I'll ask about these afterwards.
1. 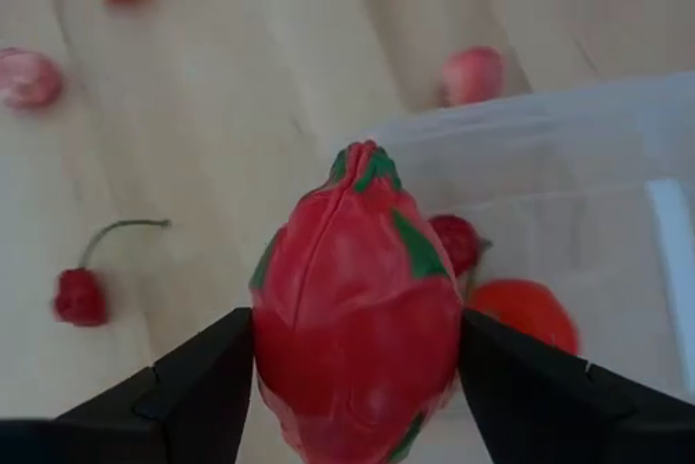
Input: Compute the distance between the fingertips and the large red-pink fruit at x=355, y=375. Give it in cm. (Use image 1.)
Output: Estimated at 2.5 centimetres.
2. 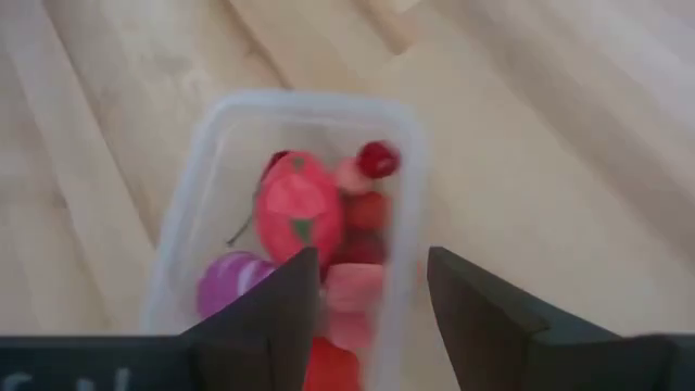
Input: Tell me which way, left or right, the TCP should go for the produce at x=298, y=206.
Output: Pretty sure it's left.
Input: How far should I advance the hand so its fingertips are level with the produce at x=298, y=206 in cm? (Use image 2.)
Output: Estimated 6.2 centimetres.
